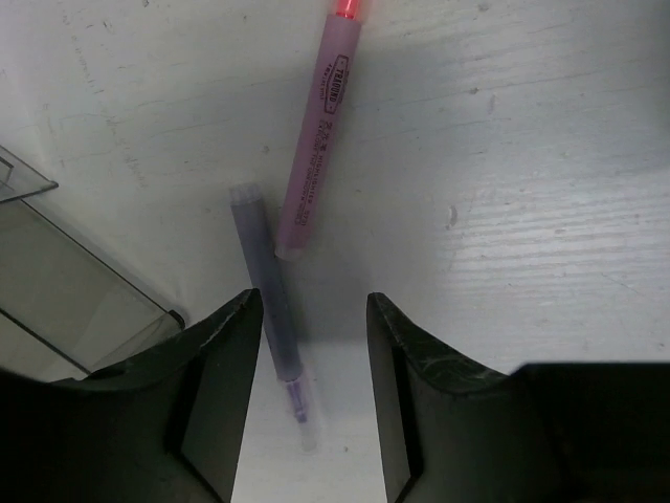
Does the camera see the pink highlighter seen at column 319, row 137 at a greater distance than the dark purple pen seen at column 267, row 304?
no
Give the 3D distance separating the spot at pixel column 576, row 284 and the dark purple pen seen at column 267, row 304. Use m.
0.11 m
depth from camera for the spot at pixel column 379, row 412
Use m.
0.12 m
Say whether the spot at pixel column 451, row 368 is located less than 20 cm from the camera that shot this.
yes
